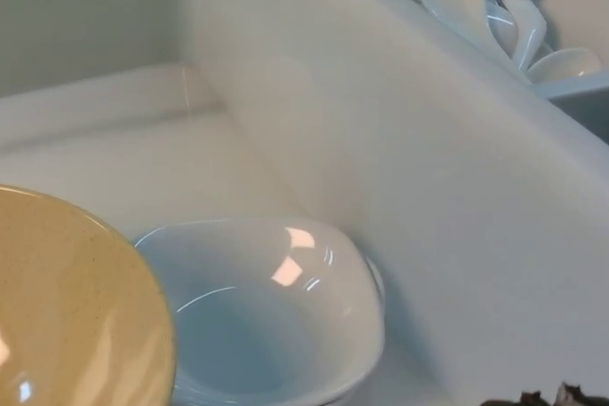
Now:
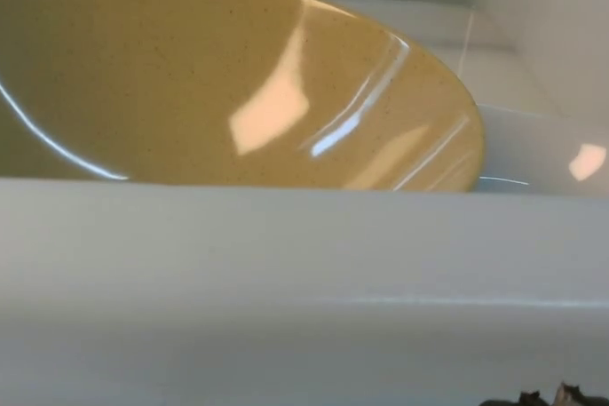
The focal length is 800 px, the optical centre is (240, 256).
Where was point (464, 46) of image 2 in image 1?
[183, 113]
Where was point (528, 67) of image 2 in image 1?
[243, 123]
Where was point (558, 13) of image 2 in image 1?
[251, 80]
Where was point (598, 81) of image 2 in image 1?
[295, 148]
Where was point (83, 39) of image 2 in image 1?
out of view
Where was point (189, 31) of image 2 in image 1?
out of view
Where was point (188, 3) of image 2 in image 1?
out of view
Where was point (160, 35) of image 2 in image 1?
out of view
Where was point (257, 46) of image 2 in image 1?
out of view
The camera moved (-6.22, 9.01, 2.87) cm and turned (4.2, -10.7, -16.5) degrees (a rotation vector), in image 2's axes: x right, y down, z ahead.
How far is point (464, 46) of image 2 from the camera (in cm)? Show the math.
In image 1: (183, 113)
Lens distortion: small
With the camera's turn undone = (183, 113) rotated by (-4.2, 10.7, 16.5) degrees = (365, 182)
Disparity in y = 182 − 46 = 136 px
Pixels from centre = 182 − 256 = -74 px
Depth = (focal length × move down − pixels from centre × move ahead) / disparity = (800 × 9.01 − (-74) × 2.87) / 136 = (7208 − (-212.38)) / 136 = 7420.38 / 136 = 54.6 cm
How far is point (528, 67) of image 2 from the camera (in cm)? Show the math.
In image 1: (243, 123)
Lens distortion: small
With the camera's turn undone = (243, 123) rotated by (-4.2, 10.7, 16.5) degrees = (422, 208)
Disparity in y = 208 − 67 = 141 px
Pixels from centre = 208 − 256 = -48 px
Depth = (focal length × move down − pixels from centre × move ahead) / disparity = (800 × 9.01 − (-48) × 2.87) / 141 = (7208 − (-137.76)) / 141 = 7345.76 / 141 = 52.1 cm
